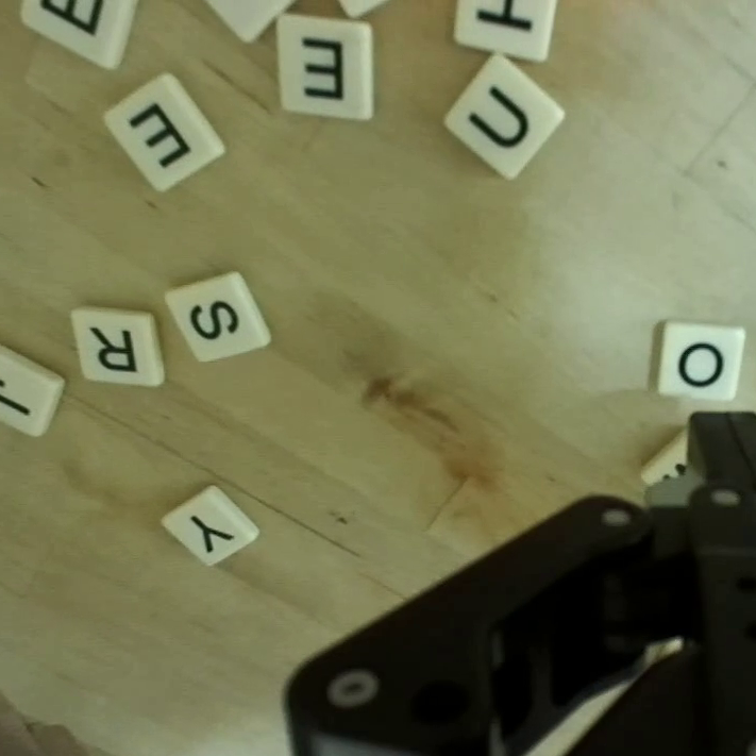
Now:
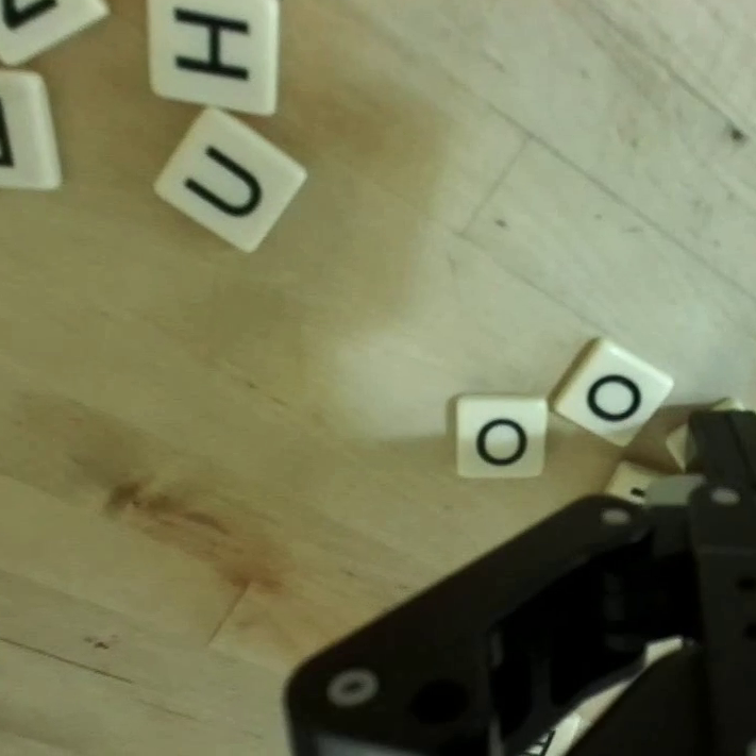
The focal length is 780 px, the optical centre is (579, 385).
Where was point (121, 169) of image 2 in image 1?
[419, 106]
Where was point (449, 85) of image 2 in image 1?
[692, 39]
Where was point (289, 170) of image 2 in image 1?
[552, 109]
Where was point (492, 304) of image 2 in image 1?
[705, 238]
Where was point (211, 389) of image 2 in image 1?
[460, 299]
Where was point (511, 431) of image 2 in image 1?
[710, 355]
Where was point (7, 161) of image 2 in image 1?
[338, 94]
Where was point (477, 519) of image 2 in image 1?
[668, 438]
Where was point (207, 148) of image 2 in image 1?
[491, 88]
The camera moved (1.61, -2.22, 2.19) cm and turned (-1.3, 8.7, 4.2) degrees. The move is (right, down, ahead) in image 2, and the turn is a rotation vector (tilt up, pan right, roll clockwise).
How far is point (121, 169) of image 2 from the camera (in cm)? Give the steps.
In image 1: (419, 106)
Lens distortion: small
With the camera's turn undone = (419, 106) rotated by (1.3, -8.7, -4.2) degrees = (266, 90)
Parallax in x = 266 − 121 = 145 px
Pixels from centre = 266 − 579 = -313 px
Depth = (focal length × move right − pixels from centre × move ahead) ÷ parallax = (780 × 1.61 − (-313) × 2.19) ÷ 145 = (1255.8 − (-685.47)) ÷ 145 = 1941.27 ÷ 145 = 13.4 cm
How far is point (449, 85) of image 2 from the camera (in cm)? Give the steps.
In image 1: (692, 39)
Lens distortion: small
With the camera's turn undone = (692, 39) rotated by (1.3, -8.7, -4.2) degrees = (547, 17)
Parallax in x = 547 − 449 = 98 px
Pixels from centre = 547 − 579 = -32 px
Depth = (focal length × move right − pixels from centre × move ahead) ÷ parallax = (780 × 1.61 − (-32) × 2.19) ÷ 98 = (1255.8 − (-70.08)) ÷ 98 = 1325.88 ÷ 98 = 13.5 cm
